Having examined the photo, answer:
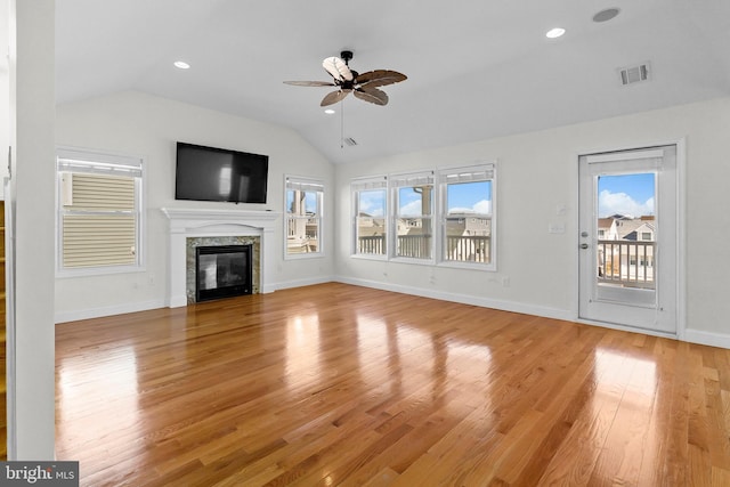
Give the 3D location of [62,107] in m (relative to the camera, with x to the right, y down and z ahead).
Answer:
(-3.74, -1.68, 4.39)

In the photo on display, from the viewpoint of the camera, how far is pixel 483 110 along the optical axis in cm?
492

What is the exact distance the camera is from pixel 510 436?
210 cm

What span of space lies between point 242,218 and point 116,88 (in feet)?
8.00

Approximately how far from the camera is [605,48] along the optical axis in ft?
11.4

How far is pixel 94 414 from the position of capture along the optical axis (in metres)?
2.31

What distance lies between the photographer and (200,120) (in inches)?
223

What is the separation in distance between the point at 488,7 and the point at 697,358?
3.73 meters

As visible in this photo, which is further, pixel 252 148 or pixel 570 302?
pixel 252 148

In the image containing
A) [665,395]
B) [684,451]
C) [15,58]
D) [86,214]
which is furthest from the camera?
[86,214]

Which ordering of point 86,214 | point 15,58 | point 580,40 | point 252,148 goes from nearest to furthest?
point 15,58
point 580,40
point 86,214
point 252,148

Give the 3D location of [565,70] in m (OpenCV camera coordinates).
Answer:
(2.20, -1.91, 3.91)

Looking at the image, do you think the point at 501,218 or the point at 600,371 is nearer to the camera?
the point at 600,371

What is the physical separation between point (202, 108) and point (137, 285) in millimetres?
2902

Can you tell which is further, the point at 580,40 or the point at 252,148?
the point at 252,148

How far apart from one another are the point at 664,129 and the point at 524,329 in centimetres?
275

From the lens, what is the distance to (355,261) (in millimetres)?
7512

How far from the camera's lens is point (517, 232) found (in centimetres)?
520

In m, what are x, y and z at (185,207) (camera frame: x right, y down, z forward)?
(-2.81, -0.57, 5.55)

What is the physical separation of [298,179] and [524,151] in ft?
13.6

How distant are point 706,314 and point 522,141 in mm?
2918

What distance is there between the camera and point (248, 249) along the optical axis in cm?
636

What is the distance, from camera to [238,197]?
242 inches
